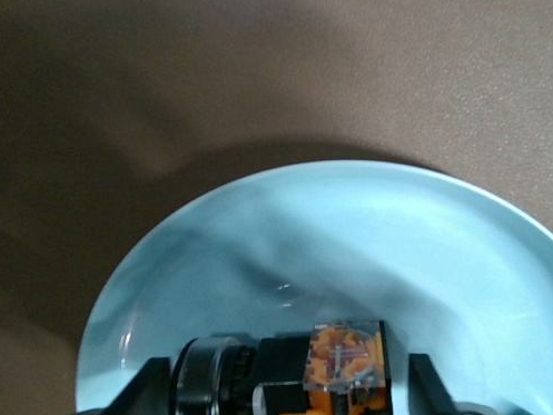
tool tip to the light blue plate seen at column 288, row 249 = 2.0 inches
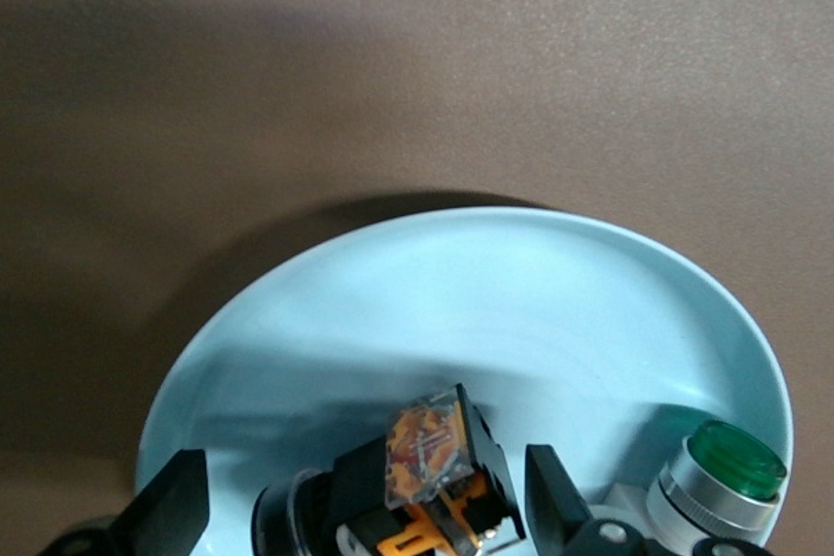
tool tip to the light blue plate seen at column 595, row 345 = 3.0 inches
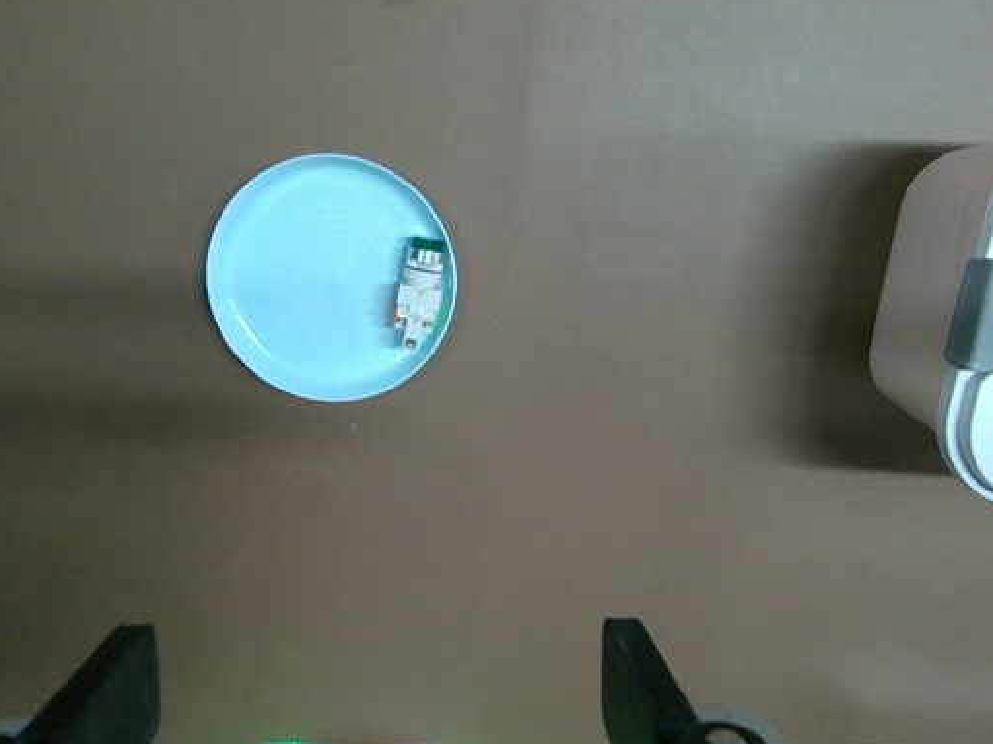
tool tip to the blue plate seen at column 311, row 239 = 17.0 inches
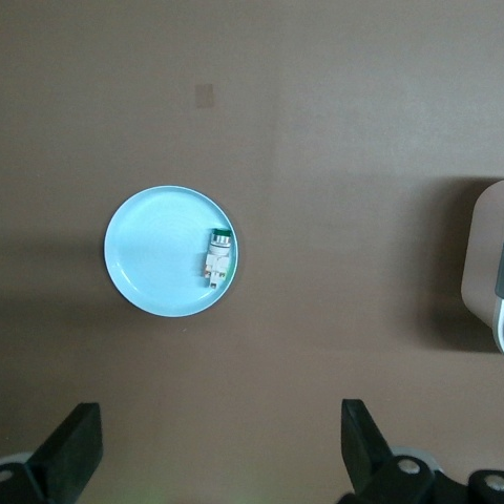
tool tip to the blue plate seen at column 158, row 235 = 17.1 inches
